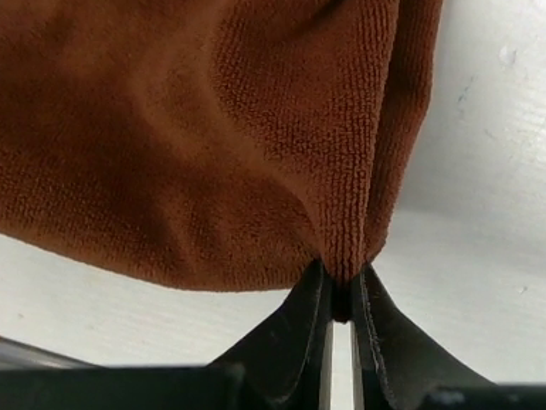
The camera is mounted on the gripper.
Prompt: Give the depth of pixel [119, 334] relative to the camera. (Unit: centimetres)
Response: 24.9 centimetres.

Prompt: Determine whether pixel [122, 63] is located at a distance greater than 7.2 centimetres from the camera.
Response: Yes.

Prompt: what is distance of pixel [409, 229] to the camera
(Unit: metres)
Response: 0.188 metres.

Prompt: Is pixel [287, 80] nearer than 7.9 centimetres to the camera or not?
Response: No.

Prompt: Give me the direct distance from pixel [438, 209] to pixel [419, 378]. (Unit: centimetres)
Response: 11.7 centimetres.

